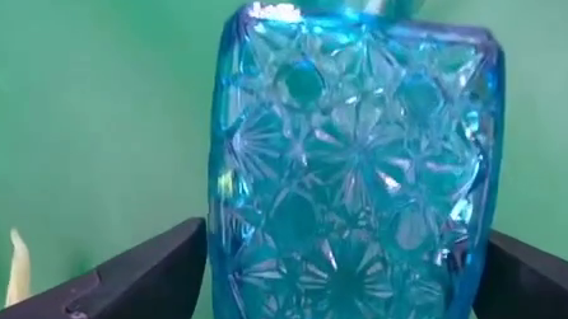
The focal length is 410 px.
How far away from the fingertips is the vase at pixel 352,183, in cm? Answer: That's about 2.1 centimeters.
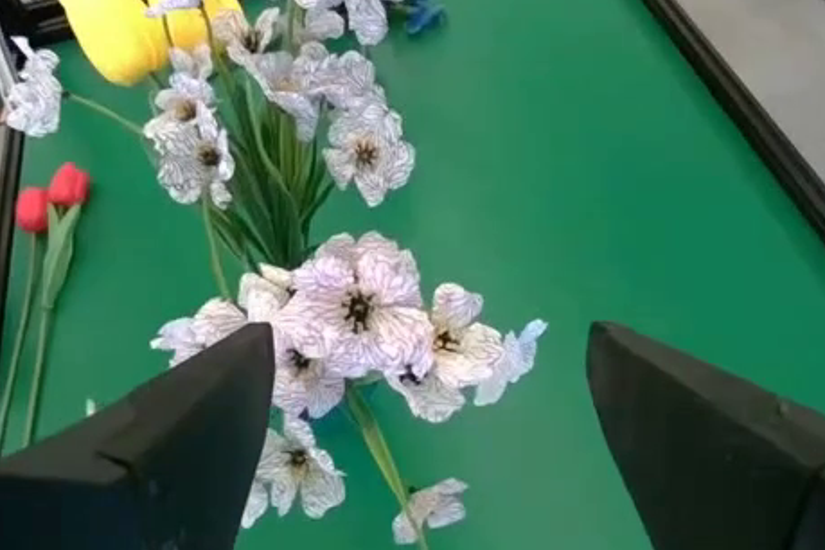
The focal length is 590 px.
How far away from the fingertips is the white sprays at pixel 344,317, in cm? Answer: That's about 5.2 centimeters.
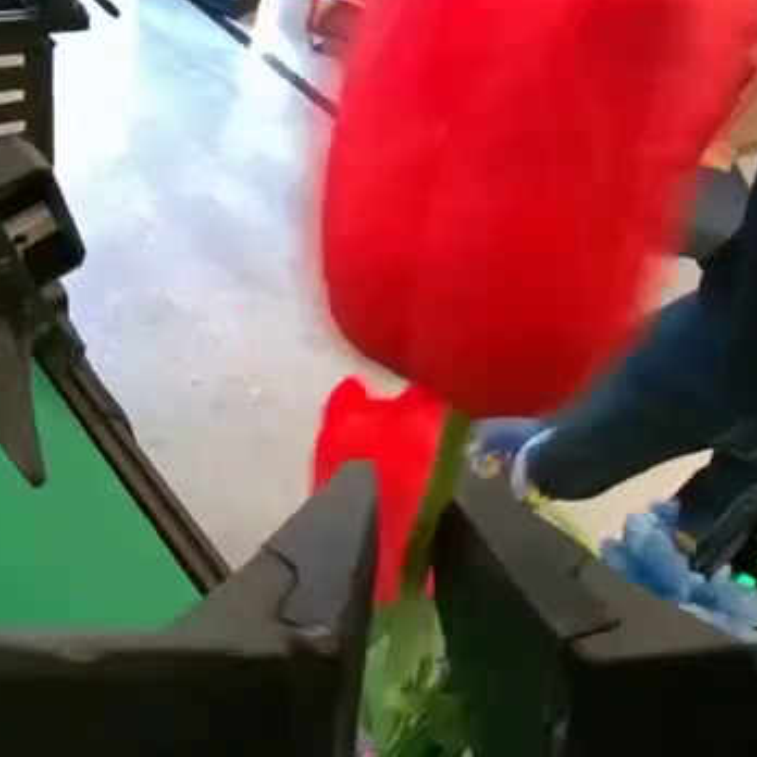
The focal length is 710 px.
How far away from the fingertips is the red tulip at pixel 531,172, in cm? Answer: That's about 6.0 centimeters.
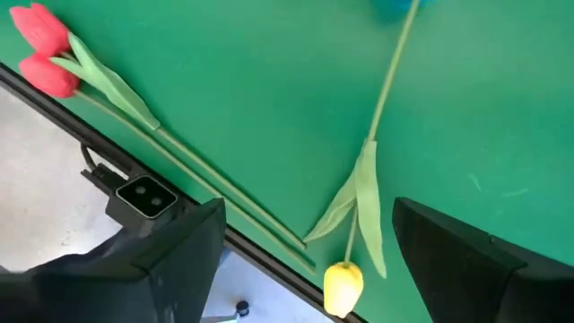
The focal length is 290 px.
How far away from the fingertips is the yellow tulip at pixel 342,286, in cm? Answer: That's about 18.7 centimeters.
